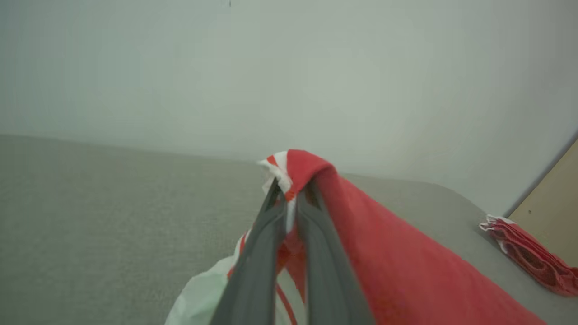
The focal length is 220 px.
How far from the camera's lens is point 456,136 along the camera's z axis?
0.705 metres

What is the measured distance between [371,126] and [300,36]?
0.978 feet

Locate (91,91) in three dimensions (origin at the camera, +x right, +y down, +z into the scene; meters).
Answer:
(-0.366, -0.149, 0.388)

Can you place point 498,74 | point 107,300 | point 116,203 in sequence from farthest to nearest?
point 498,74
point 116,203
point 107,300

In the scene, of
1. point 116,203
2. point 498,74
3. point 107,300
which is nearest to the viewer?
point 107,300

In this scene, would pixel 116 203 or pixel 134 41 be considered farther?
pixel 134 41

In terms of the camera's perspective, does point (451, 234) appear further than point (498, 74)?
No

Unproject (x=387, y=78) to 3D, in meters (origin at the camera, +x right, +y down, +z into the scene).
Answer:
(0.249, -0.235, 0.542)

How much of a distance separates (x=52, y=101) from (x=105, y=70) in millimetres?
116

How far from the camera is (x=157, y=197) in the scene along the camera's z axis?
28.1 cm

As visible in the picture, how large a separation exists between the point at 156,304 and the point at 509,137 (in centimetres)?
115.6

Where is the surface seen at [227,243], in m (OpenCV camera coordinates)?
(-0.070, 0.081, 0.247)

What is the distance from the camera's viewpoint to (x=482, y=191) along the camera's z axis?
90.6 centimetres

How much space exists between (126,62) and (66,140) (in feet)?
0.665

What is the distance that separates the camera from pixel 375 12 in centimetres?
46.0

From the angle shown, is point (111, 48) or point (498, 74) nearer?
point (111, 48)

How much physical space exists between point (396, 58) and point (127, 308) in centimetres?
65.5

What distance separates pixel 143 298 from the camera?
17.2cm

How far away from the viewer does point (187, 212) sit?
0.272 m

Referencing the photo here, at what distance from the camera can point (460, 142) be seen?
2.372 ft

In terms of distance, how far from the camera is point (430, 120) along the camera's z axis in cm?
64.4

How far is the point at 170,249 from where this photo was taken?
218mm

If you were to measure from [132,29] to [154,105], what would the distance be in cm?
13.2
